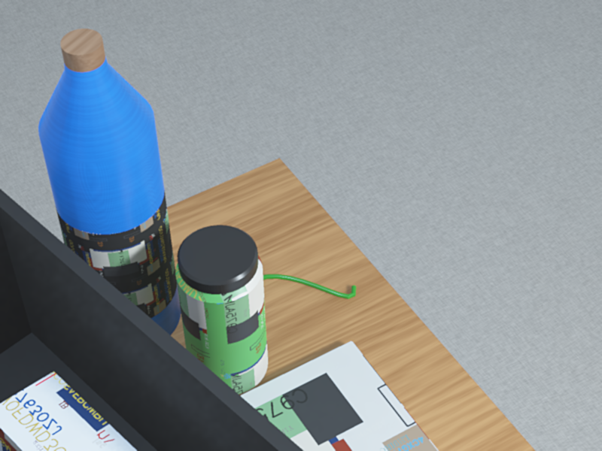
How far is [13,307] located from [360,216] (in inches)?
57.23

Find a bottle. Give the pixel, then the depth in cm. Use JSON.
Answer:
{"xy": [110, 178], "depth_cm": 92.7}

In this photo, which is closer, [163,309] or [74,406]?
[74,406]

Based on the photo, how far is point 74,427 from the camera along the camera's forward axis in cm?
91.4

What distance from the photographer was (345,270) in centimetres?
114.5

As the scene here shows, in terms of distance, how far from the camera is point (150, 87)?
2.740m

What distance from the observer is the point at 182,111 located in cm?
268.4

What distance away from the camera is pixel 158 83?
2748 mm

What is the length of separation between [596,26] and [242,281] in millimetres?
2104

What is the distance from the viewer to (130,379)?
37.93 inches

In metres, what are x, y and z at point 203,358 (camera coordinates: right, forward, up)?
(-0.080, 1.012, -0.108)

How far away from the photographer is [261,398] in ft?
3.405

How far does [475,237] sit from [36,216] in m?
0.872

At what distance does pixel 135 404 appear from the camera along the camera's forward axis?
988 mm

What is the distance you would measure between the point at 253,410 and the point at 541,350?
1474mm

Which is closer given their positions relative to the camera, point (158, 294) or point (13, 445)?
point (13, 445)

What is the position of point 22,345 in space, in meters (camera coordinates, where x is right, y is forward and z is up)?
(-0.244, 1.088, -0.105)

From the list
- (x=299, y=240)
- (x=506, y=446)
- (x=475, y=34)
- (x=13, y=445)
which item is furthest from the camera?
(x=475, y=34)
